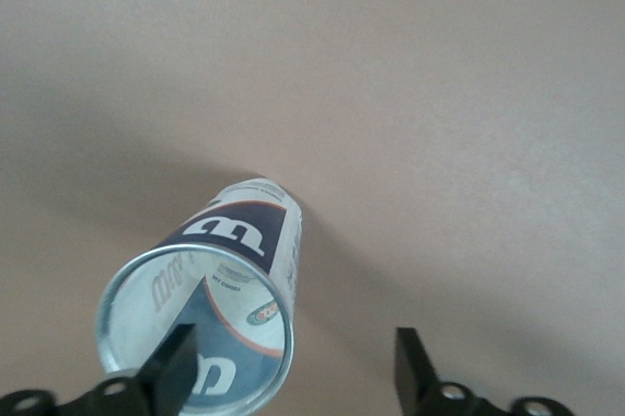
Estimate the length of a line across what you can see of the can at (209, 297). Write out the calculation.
True size ≈ 7.7 cm
Edges: (164, 239), (279, 388)
Apparent size = √((279 − 164)² + (388 − 239)²) = 188 px
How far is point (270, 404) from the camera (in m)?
0.396
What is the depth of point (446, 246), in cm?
37.1
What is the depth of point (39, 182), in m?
0.355
